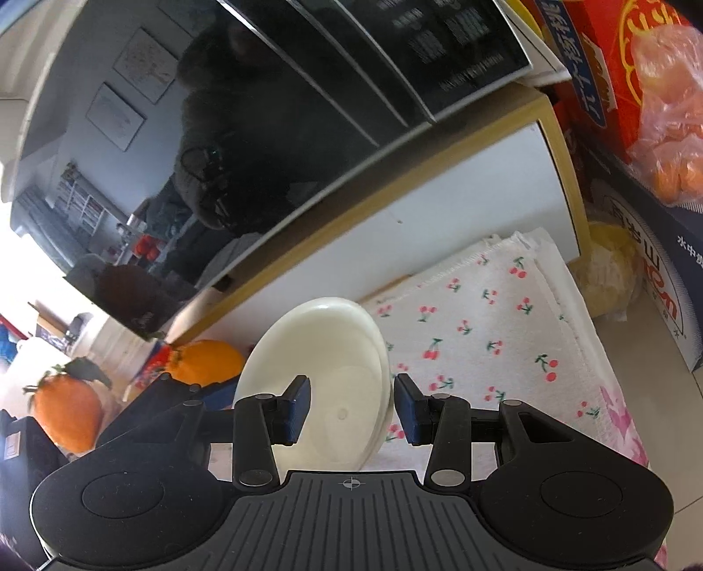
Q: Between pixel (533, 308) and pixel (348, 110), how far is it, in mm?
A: 170 mm
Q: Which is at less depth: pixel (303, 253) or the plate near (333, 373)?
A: the plate near (333, 373)
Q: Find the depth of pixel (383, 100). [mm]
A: 161 mm
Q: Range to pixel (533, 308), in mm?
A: 193 mm
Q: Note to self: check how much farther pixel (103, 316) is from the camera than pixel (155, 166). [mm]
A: 150 mm
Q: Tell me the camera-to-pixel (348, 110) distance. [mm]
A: 167 mm
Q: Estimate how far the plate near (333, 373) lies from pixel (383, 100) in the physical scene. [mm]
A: 156 mm
